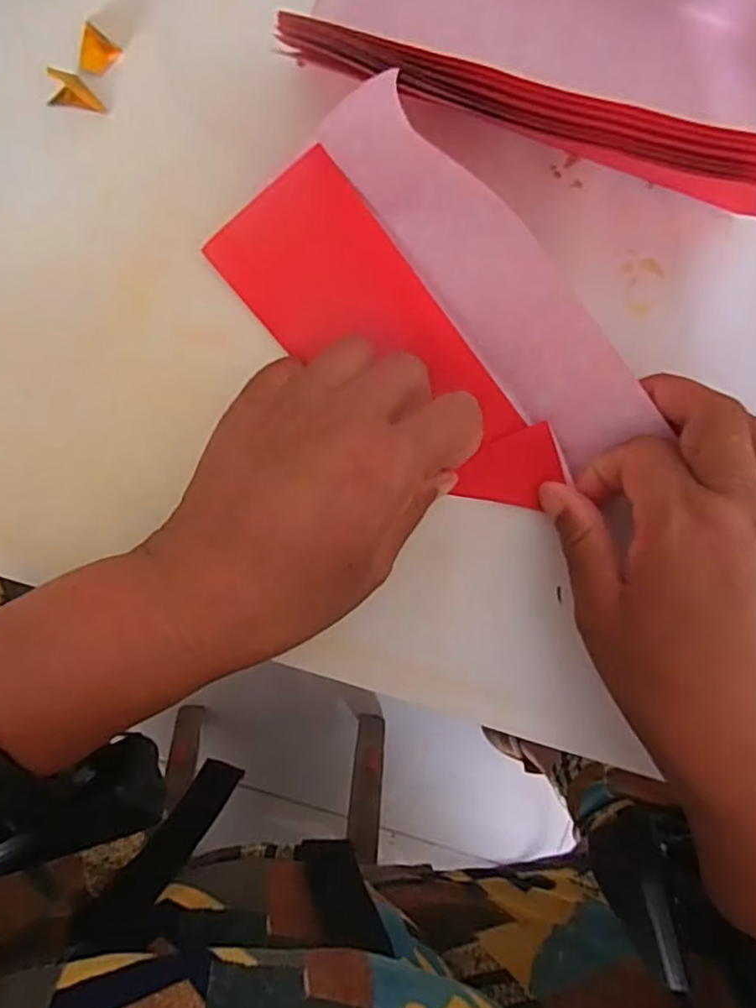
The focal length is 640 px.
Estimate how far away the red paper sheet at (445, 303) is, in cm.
25.6
